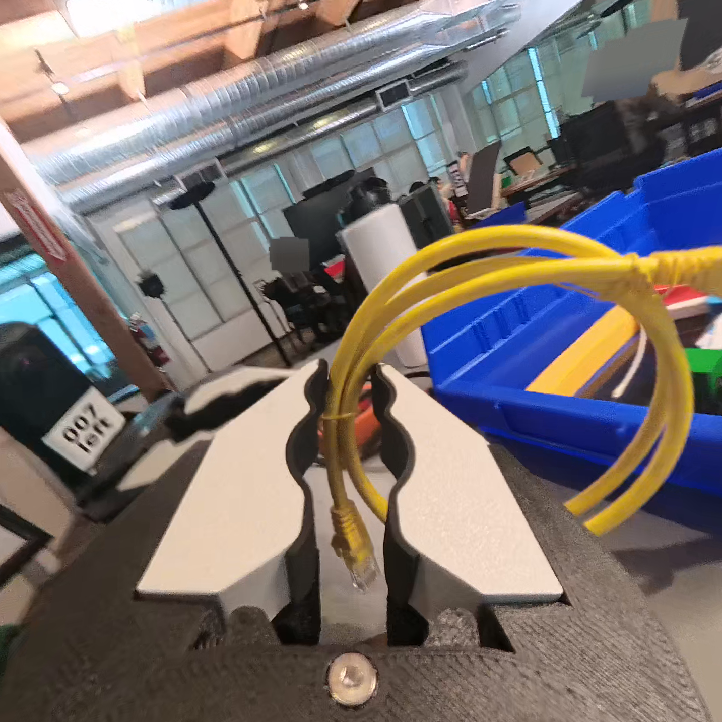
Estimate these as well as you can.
Checking: how far is the surface at (21, 581) from the surface at (369, 565), in centimeters? Digits only.
342.9
What is the direct line distance between the surface at (48, 262) and the surface at (703, 575), in centimeters? Digits only.
332.4
please estimate depth for the surface at (48, 262)
(in centimeters) Digits only.
261.8
I'd like the distance from the camera to the surface at (703, 575). (in centimeters) Digits only.
15.6
Please report the distance between the lens and the surface at (21, 581). (in centimeters) Digits only.
243.1
Pick the farther one: the surface at (617, 503) or the surface at (601, 327).
surface at (601, 327)
